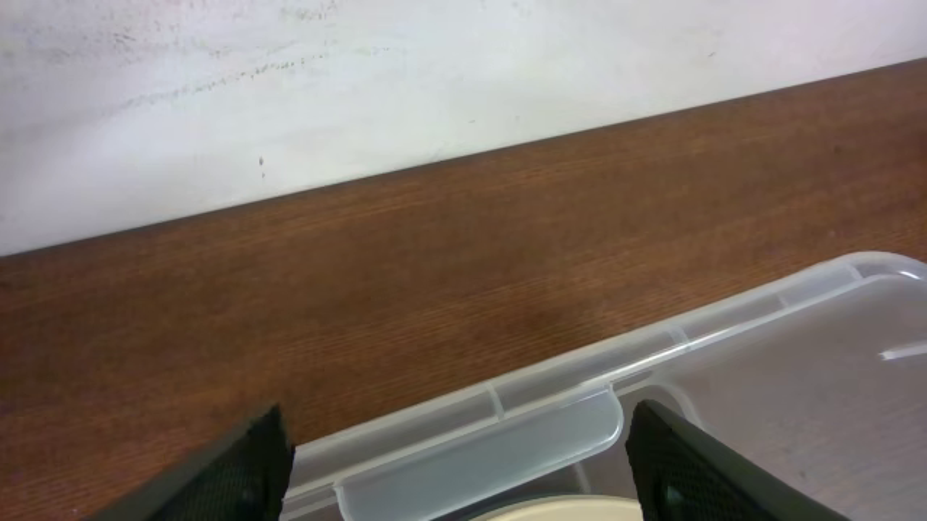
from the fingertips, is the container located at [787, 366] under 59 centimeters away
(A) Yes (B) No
(A) Yes
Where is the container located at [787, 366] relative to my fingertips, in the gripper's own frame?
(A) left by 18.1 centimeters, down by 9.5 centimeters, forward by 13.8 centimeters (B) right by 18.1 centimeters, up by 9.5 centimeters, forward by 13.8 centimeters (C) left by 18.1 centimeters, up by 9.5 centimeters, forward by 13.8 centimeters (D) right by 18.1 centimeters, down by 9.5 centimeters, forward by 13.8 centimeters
(D) right by 18.1 centimeters, down by 9.5 centimeters, forward by 13.8 centimeters
